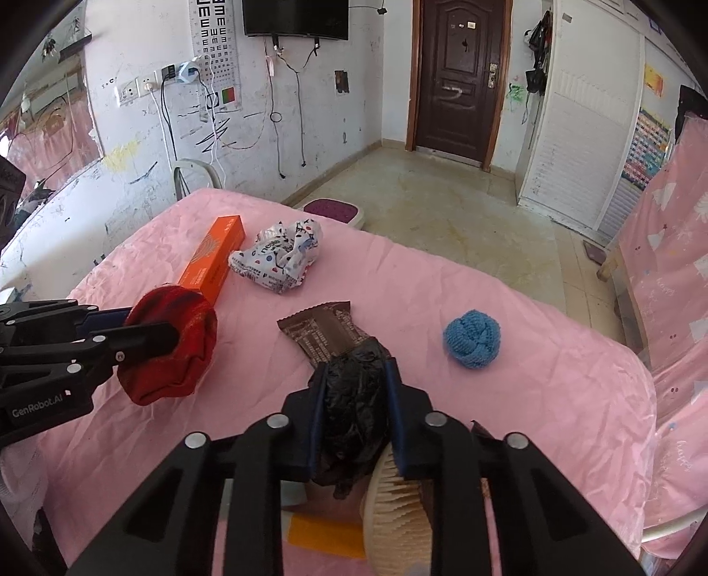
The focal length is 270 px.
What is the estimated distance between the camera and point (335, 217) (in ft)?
4.505

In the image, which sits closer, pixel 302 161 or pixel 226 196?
pixel 226 196

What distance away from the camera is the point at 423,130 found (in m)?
2.277

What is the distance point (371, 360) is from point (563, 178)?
2311mm

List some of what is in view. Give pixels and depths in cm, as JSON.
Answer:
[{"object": "crumpled black plastic bag", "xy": [354, 407], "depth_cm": 9.9}, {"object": "brown wrapper", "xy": [325, 332], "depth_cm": 15.0}]

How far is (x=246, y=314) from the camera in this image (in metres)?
0.176

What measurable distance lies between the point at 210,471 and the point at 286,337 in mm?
110

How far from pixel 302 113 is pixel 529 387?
1780 mm

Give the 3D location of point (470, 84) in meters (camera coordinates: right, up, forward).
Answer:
(1.066, 2.008, 1.733)

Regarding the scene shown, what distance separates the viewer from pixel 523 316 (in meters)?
0.172

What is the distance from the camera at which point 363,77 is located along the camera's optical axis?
1.721m

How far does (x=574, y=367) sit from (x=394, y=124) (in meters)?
2.903

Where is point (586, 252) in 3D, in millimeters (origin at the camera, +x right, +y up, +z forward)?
(1747, 375, 1470)

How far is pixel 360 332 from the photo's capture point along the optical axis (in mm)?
151

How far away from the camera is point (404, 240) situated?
147.2 cm

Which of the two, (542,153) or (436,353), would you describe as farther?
(542,153)

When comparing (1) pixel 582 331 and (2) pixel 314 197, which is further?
(2) pixel 314 197

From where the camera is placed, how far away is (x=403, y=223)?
157.7 cm
